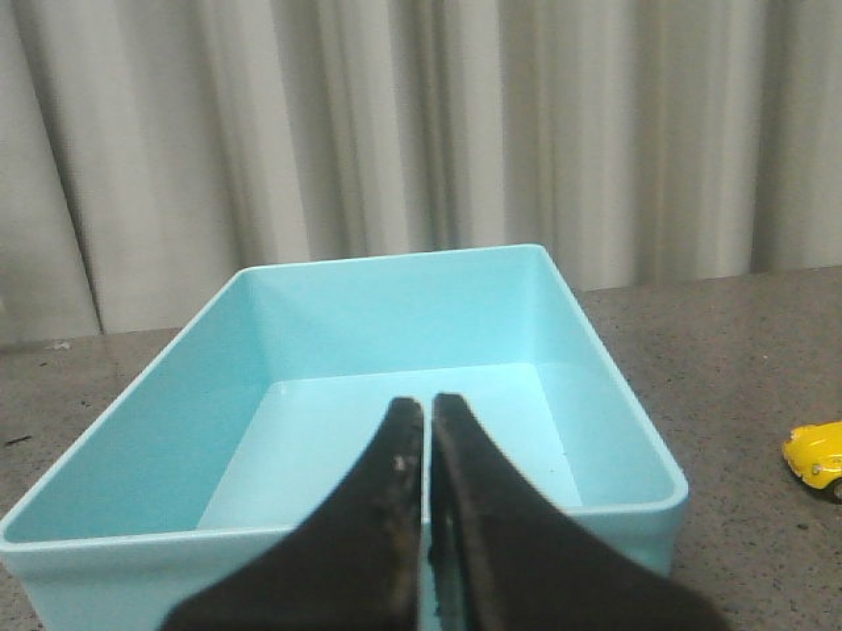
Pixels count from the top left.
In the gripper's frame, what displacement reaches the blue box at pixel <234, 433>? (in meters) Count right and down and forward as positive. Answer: [-0.123, +0.175, +0.285]
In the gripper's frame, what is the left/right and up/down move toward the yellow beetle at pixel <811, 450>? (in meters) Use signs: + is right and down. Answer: [+0.224, +0.144]
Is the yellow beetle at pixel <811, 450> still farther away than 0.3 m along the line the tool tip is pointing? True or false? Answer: false
